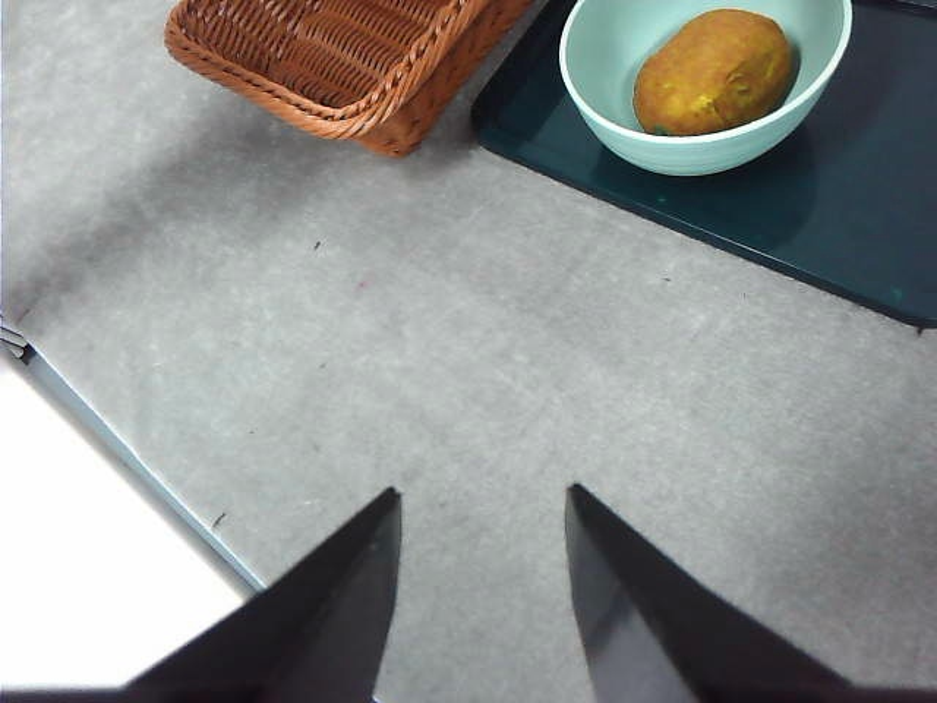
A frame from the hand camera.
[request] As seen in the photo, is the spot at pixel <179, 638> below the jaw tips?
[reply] Yes.
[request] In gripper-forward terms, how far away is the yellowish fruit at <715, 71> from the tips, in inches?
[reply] 8 in.
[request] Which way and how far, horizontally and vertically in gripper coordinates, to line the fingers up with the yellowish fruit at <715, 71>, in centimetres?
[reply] Right by 10 cm and up by 8 cm.
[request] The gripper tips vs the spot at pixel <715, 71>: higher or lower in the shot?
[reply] Lower.
